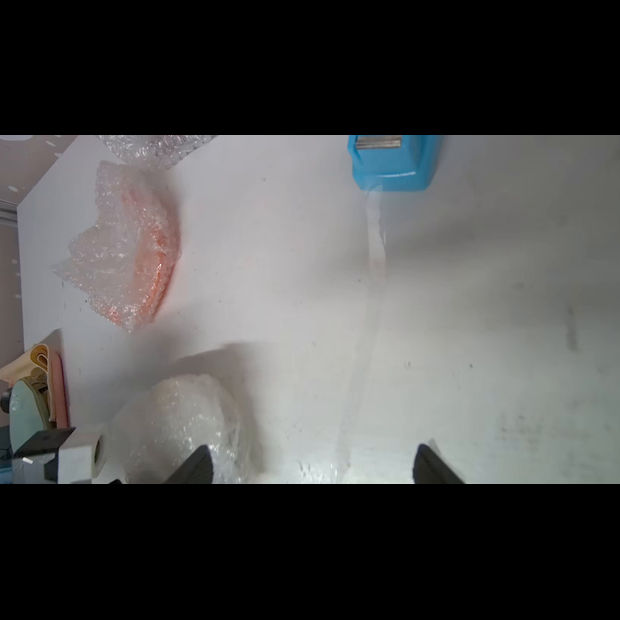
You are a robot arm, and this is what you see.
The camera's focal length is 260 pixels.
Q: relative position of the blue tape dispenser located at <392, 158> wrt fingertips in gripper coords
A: 1.7 inches right, 3.8 inches up, 4.0 inches forward
